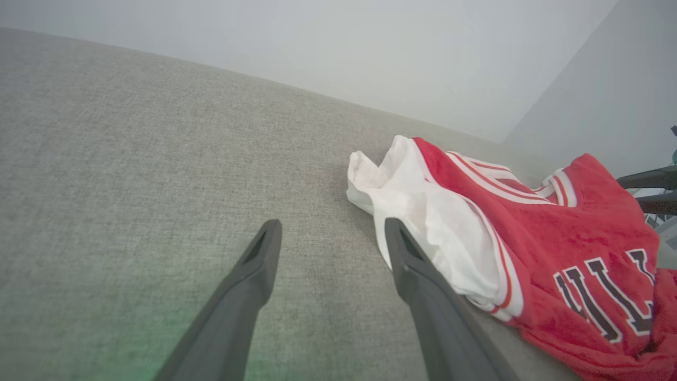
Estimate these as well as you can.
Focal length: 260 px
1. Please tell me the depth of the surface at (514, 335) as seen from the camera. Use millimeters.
152 mm
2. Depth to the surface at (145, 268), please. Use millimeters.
112 mm
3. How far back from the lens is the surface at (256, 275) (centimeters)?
7.6 cm
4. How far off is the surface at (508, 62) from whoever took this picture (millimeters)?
504 mm
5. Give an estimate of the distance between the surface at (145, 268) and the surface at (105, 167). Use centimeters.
7.2 cm
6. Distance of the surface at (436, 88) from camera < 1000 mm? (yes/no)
Yes
